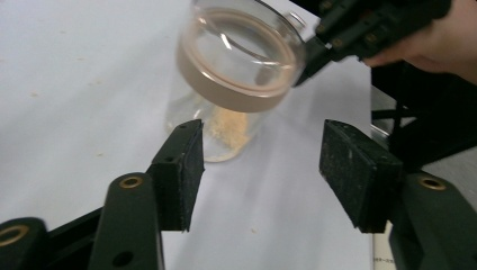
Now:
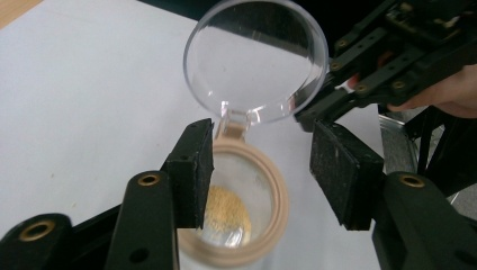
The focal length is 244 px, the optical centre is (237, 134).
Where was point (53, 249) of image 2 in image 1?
on the gripper
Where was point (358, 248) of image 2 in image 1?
hidden
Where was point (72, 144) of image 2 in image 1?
[86, 15]
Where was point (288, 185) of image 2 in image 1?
[283, 99]
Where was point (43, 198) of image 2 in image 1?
[52, 46]
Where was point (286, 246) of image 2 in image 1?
[274, 142]
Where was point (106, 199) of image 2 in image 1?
[112, 63]
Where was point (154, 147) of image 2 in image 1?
[164, 38]
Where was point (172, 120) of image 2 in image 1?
[183, 24]
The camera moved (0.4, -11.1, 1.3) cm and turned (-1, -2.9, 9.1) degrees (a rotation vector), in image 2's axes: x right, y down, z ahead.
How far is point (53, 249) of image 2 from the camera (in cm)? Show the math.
Same point in image 1: it moves with the camera, so can't triangulate
Depth by eye ≈ 5.1 cm
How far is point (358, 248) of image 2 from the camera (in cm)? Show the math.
Same point in image 1: hidden, so can't triangulate
Depth by eye ≈ 24.7 cm
